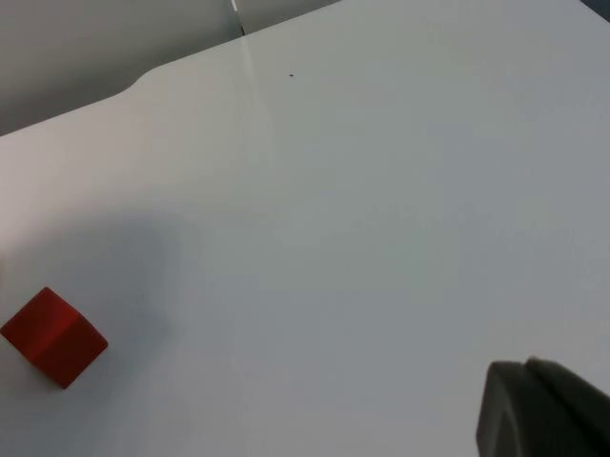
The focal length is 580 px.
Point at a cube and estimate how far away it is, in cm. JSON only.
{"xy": [48, 330], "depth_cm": 44.4}
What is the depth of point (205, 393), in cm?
44.1
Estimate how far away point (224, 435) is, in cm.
41.7
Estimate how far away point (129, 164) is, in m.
0.635
